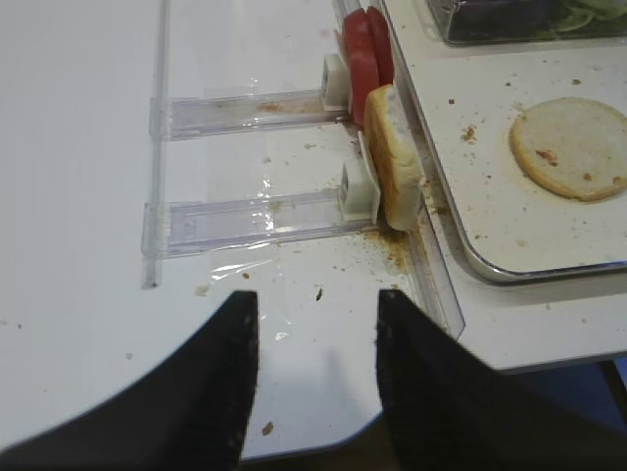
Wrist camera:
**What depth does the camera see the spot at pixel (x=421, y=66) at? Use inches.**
~16.1 in.

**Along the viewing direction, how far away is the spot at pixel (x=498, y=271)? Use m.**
~0.292 m.

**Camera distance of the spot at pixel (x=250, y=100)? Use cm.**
~40.2 cm.

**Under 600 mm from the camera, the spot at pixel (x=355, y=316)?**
Yes.

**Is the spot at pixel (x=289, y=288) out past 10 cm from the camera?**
Yes.

